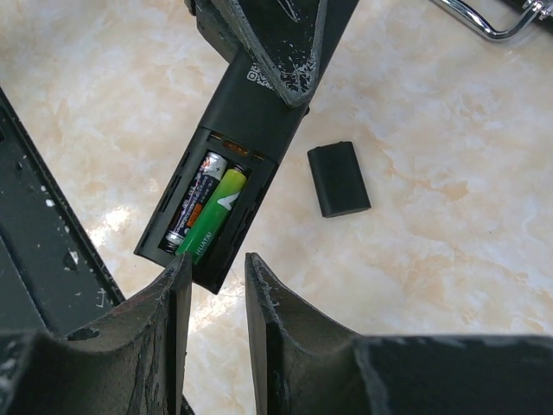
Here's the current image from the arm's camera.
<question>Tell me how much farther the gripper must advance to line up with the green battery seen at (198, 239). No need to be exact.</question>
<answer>9 mm</answer>
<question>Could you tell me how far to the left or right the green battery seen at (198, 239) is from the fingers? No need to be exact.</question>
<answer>left: 8 mm</answer>
